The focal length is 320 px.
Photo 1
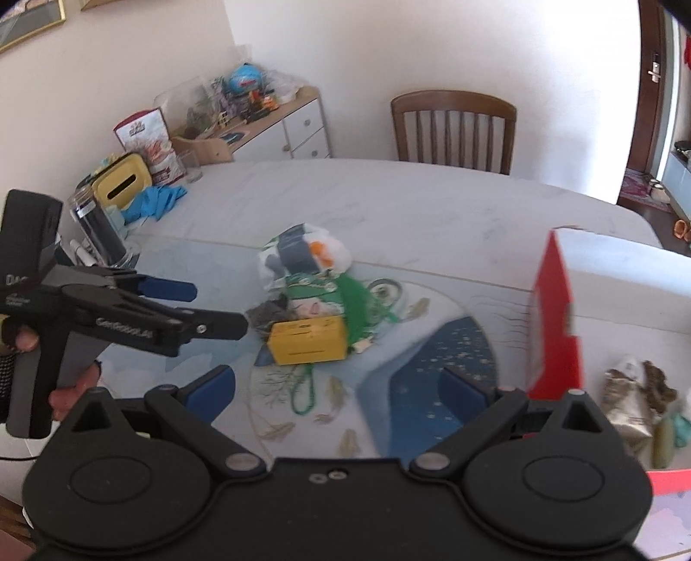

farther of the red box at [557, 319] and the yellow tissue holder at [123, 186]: The yellow tissue holder
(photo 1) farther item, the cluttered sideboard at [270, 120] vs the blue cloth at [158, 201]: The cluttered sideboard
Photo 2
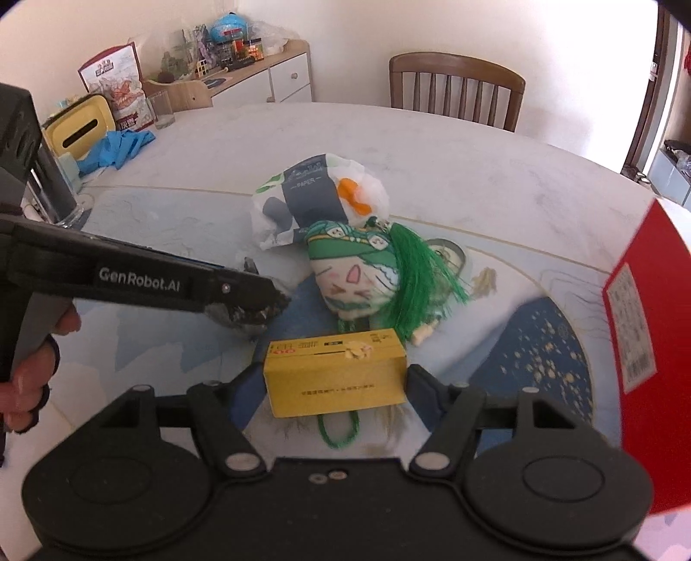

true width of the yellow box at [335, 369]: 3.6 cm
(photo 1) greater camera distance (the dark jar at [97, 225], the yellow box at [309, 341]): The dark jar
